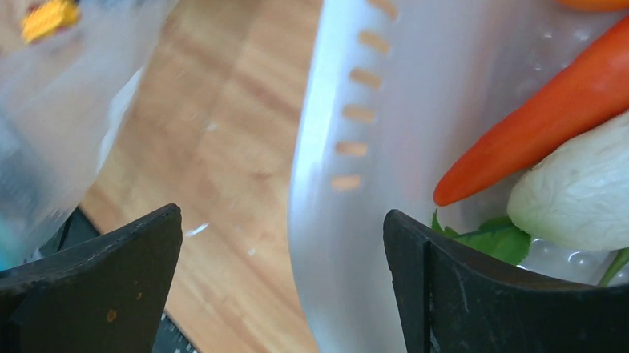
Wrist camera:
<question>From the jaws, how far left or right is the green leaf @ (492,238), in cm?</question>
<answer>right by 10.7 cm</answer>
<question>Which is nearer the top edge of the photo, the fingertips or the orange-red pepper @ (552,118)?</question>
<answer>the orange-red pepper @ (552,118)</answer>
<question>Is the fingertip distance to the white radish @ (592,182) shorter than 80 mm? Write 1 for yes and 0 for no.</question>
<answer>0</answer>
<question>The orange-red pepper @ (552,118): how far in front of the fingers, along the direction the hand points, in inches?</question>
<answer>about 1.3 in</answer>
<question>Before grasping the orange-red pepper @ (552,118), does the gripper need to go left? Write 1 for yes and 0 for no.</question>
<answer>0</answer>
